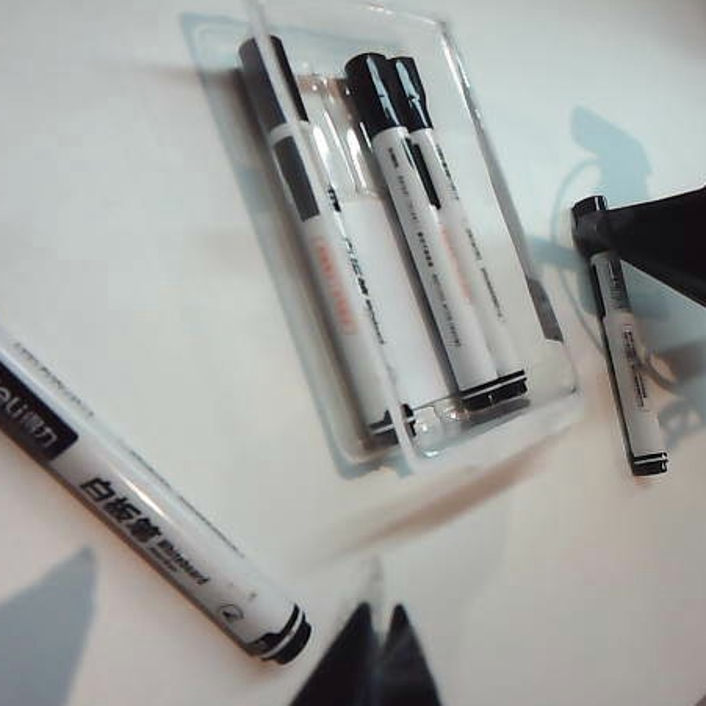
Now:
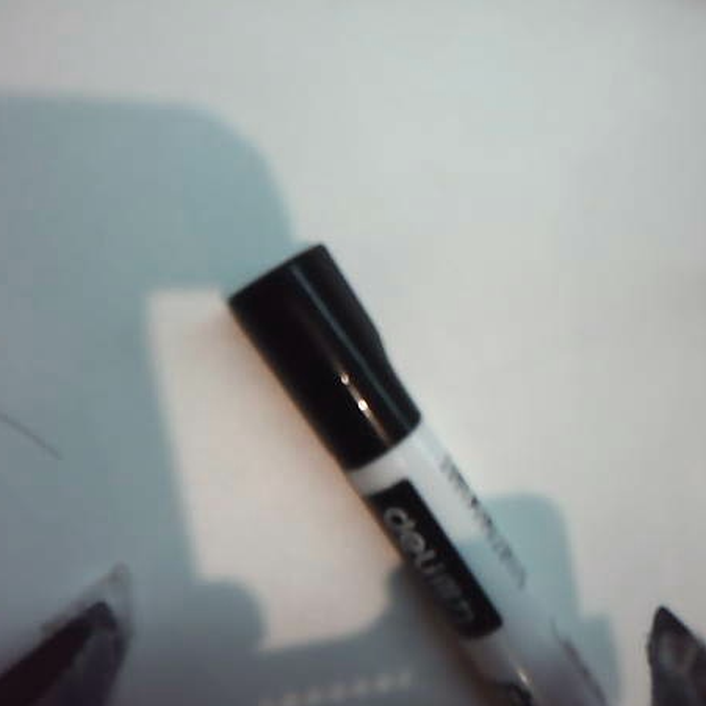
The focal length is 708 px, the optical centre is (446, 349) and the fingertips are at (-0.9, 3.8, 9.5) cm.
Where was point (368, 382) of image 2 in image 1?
out of view
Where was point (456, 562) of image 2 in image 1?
[36, 402]
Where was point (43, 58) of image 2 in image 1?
out of view
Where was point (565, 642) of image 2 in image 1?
[132, 451]
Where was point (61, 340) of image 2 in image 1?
out of view
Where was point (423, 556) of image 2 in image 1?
[10, 403]
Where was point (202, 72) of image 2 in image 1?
out of view
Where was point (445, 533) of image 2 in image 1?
[24, 384]
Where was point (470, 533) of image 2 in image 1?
[43, 384]
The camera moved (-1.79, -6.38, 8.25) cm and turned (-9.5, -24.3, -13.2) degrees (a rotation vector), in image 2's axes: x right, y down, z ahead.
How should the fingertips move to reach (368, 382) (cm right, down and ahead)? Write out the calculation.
Match in image 1: out of view, so can't triangulate
Depth by eye ≈ 10.4 cm
Right of the camera = (x − centre x) × depth / focal length = (368 − 446) × 10.4 / 708 = -1.1 cm
Down from the camera = (y − centre y) × depth / focal length = (382 − 349) × 10.4 / 708 = 0.5 cm
Offset = (right, down, depth) − fingertips = (-1.1, 0.5, 10.4) − (-0.9, 3.8, 9.5) = (-0.2, -3.3, 0.9) cm
Between the fingers? no
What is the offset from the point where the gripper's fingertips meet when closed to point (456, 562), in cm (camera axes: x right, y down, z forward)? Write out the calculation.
Match in image 1: (36, 402)
Lens distortion: small
With the camera's turn undone = (36, 402) rotated by (9.5, 24.3, 13.2) degrees = (382, 233)
Parallax in y = 233 − 562 = -329 px
Pixels from centre = 233 − 349 = -116 px
Depth = (focal length × move down − pixels from centre × move ahead) / parallax = (708 × (-6.38) − (-116) × 8.25) / (-329) = (-4517.04 − (-957)) / (-329) = -3560.04 / (-329) = 10.8 cm
Right of the camera = (x − centre x) × depth / focal length = (456 − 446) × 10.8 / 708 = 0.2 cm
Down from the camera = (y − centre y) × depth / focal length = (562 − 349) × 10.8 / 708 = 3.2 cm
Offset = (right, down, depth) − fingertips = (0.2, 3.2, 10.8) − (-0.9, 3.8, 9.5) = (1.1, -0.6, 1.3) cm
Between the fingers? maybe
